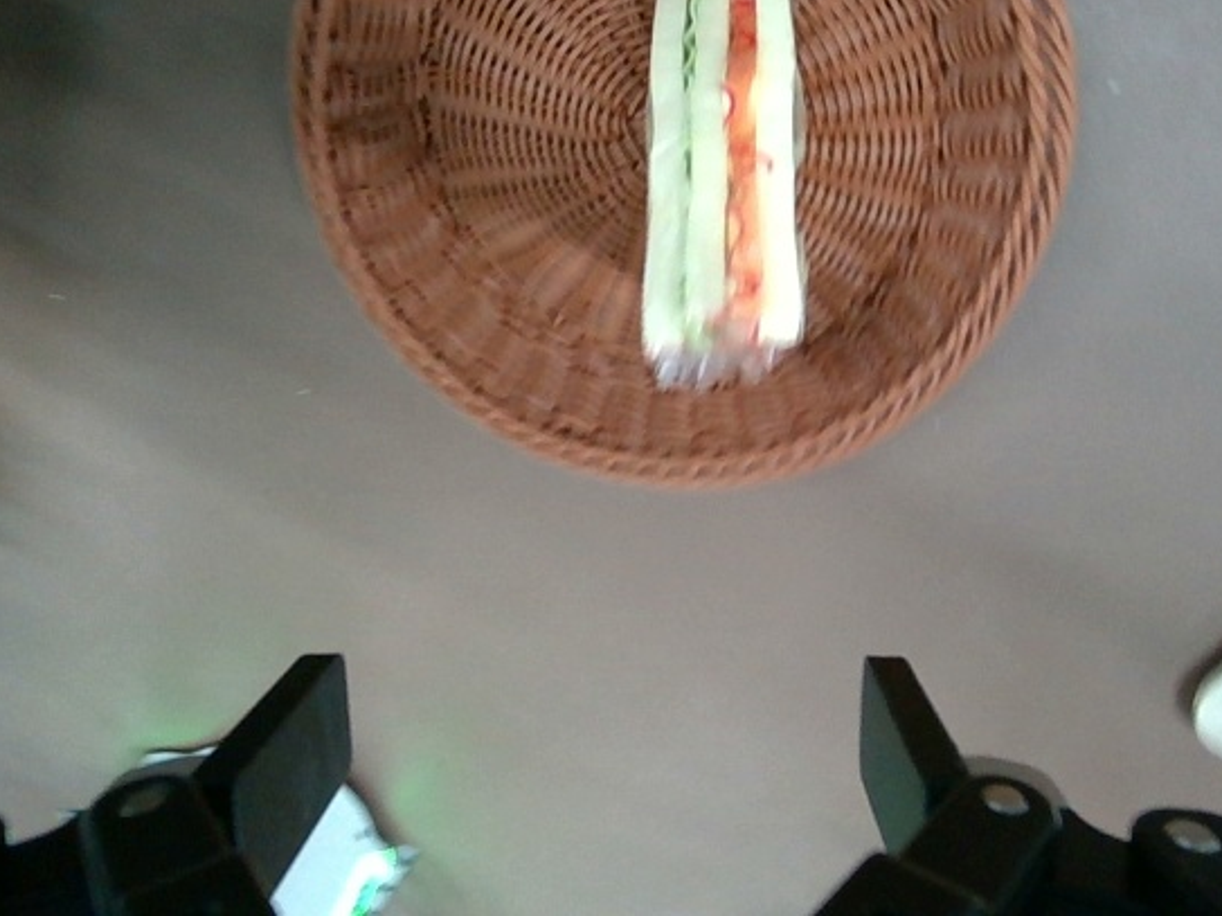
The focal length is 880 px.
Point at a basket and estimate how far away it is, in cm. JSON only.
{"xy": [446, 241], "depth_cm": 39.6}
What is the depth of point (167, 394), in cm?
47.0
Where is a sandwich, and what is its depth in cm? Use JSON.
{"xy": [725, 172], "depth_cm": 29.0}
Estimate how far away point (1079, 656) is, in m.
0.482
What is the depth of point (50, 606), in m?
0.556
